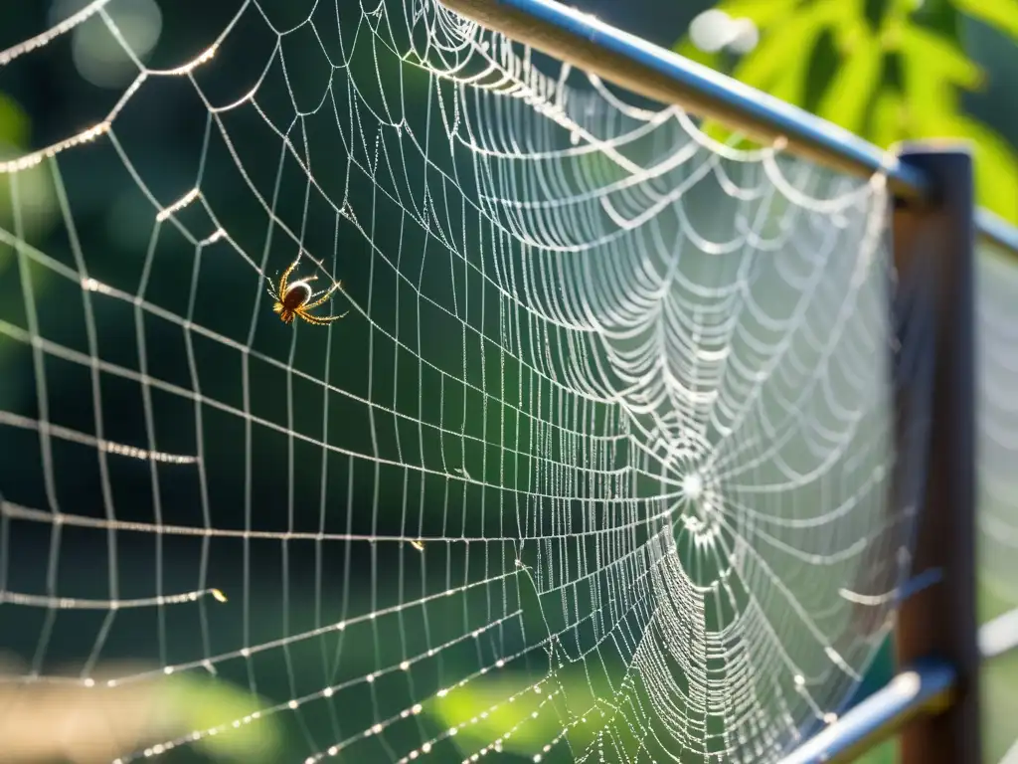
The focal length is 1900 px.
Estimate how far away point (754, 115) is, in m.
0.446
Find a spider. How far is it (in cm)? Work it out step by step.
Pixel: (300, 297)
Edges: (268, 285), (342, 316)
Apparent span = sqrt((342 - 268)**2 + (316 - 285)**2) = 80 px
Physical span ~ 1.8 cm
Distance from the camera = focal length * physical span / apparent span = 1900 * 1.8 / 80 = 42.8 cm
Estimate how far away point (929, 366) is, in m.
0.556
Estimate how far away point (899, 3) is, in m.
0.580
